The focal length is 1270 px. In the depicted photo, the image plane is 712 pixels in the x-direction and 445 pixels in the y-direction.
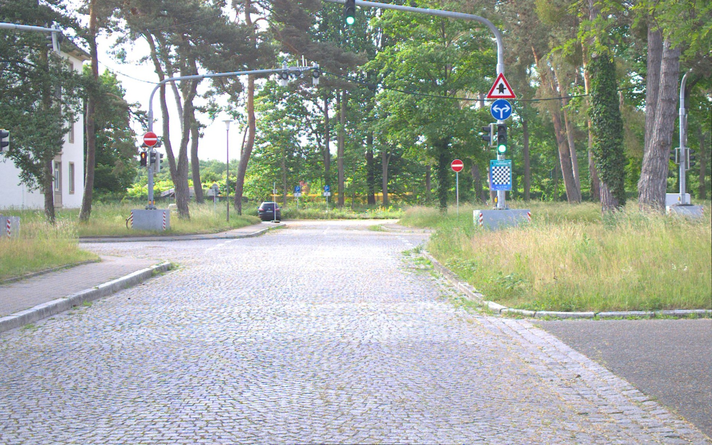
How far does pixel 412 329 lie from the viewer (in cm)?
1439

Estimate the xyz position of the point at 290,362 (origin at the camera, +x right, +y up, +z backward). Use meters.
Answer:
(-0.57, -1.30, -11.49)

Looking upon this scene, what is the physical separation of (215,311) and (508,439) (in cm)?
940

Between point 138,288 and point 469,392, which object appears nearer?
point 469,392

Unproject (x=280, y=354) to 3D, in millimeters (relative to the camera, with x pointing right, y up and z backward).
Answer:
(-697, -1286, -12052)

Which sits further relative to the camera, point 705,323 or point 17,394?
point 705,323

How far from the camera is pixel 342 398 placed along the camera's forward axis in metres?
9.50

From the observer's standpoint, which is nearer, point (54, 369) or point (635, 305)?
point (54, 369)

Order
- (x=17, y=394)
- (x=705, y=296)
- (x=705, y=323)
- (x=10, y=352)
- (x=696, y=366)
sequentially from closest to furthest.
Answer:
1. (x=17, y=394)
2. (x=696, y=366)
3. (x=10, y=352)
4. (x=705, y=323)
5. (x=705, y=296)

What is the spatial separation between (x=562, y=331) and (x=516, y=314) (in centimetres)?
243

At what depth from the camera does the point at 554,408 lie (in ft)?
31.0

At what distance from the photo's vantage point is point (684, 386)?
33.7 feet

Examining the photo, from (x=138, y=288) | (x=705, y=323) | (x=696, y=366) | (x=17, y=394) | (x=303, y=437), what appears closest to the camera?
(x=303, y=437)

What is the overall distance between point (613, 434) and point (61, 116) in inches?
1658

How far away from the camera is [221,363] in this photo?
37.7ft

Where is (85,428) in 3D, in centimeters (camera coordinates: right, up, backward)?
(-176, -138, -836)

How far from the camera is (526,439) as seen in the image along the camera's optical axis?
808 centimetres

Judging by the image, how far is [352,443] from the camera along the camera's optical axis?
779cm

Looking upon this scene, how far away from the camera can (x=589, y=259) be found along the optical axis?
20.9 m

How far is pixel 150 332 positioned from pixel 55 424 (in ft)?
19.2

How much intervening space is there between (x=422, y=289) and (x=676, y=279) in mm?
5171

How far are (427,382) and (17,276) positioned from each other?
513 inches

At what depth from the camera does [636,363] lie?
11804 mm
